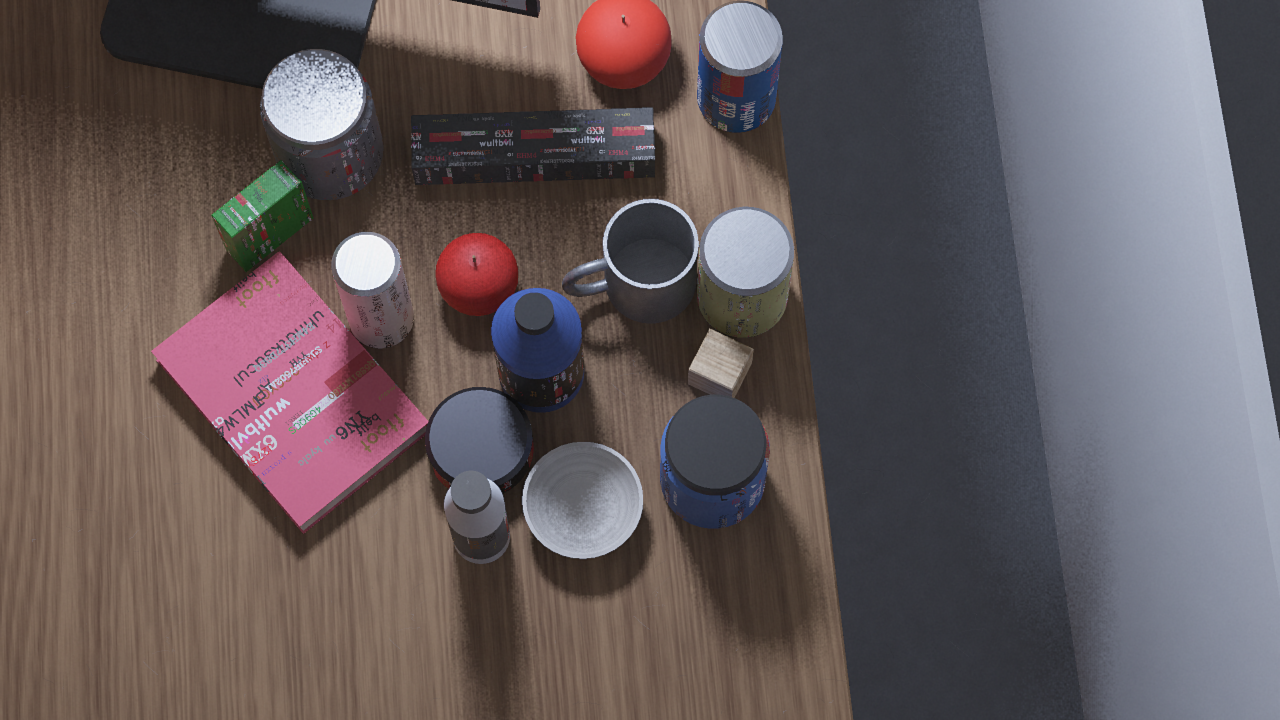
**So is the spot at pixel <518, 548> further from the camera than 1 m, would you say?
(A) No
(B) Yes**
B

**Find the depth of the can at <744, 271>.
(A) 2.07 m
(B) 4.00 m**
A

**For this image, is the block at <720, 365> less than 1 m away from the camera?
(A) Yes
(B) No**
B

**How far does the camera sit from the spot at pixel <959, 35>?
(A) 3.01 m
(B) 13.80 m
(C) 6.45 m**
A

